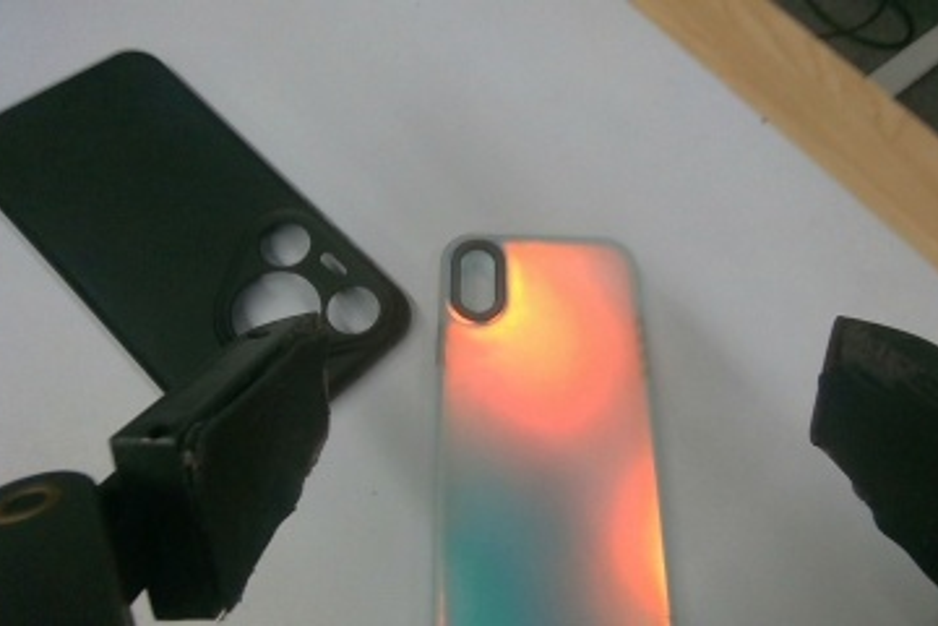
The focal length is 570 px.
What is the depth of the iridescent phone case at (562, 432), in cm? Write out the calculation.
True size ≈ 7.4 cm
Endpoints: (441, 432), (652, 432)
Apparent size = 652 − 441 = 211 px
Distance = focal length × true size ÷ apparent size = 570 × 7.4 ÷ 211 = 20.0 cm
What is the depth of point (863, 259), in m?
0.241
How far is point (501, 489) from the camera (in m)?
0.188
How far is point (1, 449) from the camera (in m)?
0.175
